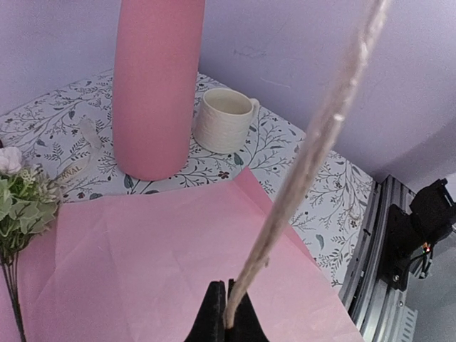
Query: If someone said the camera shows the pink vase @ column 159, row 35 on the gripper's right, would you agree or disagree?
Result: Disagree
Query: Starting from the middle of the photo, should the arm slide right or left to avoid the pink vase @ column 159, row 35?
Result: Right
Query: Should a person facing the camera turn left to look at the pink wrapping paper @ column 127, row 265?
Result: No
